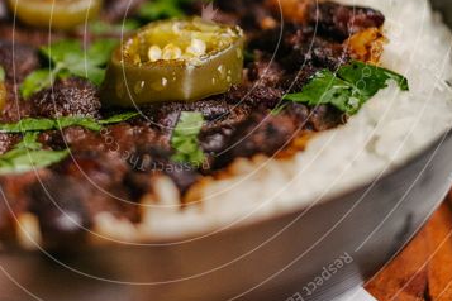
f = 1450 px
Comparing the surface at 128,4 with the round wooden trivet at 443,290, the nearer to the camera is the round wooden trivet at 443,290.
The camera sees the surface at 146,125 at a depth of 301 mm.
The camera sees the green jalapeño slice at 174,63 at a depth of 309 mm.
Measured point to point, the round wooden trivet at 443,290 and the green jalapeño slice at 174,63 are 75 mm apart.
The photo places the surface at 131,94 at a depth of 312 mm.
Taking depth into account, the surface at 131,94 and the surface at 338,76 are 45 mm apart.
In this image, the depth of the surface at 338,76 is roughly 311 mm.
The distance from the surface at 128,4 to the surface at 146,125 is 67 mm.
